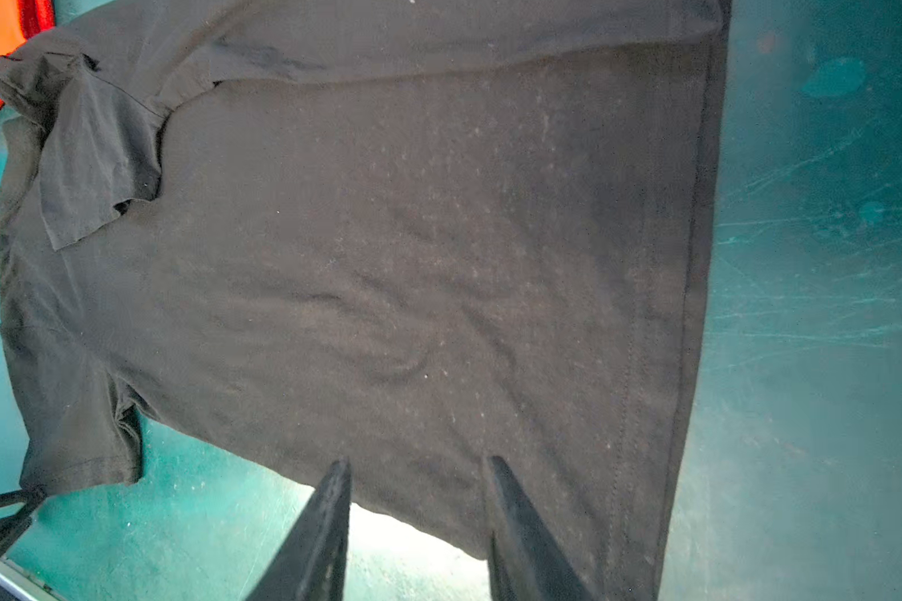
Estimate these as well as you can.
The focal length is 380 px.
Q1. Hey, is the black cloth seen at (356, 193) within 40 cm of your fingertips right now?
(A) Yes
(B) No
A1. A

